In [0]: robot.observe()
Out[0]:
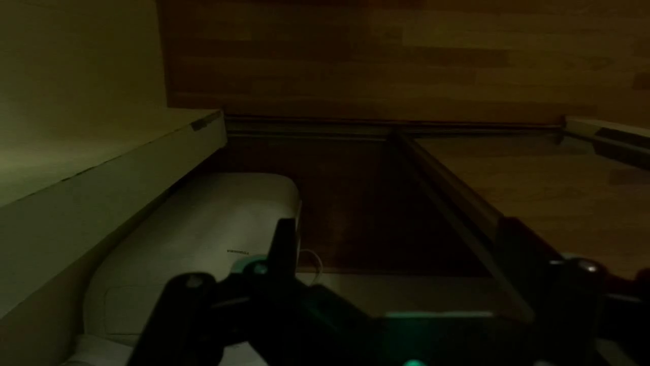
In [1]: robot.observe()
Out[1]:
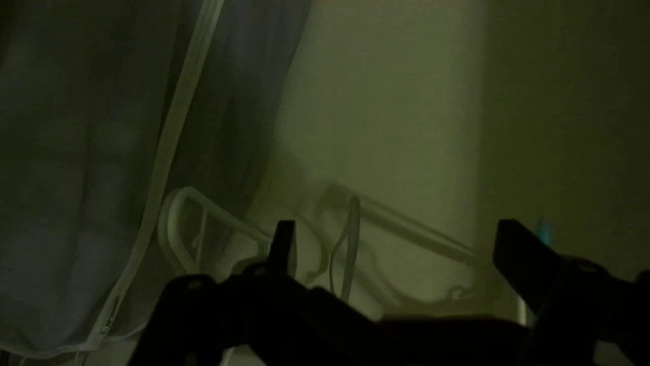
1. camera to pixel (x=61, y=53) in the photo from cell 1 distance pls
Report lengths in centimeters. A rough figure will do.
I'd estimate 29 centimeters.
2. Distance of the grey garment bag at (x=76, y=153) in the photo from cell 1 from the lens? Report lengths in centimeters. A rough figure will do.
Approximately 34 centimeters.
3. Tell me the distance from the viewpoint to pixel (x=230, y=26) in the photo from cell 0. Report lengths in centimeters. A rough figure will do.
I'd estimate 103 centimeters.
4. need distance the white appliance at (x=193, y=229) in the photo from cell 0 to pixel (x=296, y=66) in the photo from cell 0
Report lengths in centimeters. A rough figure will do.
approx 55 centimeters
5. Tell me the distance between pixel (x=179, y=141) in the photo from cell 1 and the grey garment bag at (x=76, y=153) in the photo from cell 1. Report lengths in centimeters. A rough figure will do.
Just about 13 centimeters.
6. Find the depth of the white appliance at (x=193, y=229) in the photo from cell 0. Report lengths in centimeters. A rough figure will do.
78 centimeters or so.
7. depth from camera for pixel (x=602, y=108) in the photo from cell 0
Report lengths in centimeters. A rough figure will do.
About 110 centimeters from the camera.
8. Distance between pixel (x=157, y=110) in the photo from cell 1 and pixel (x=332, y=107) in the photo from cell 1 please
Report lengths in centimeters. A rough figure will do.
Best guess: 34 centimeters.
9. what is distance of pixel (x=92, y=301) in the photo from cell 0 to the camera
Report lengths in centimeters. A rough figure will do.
I'd say 72 centimeters.
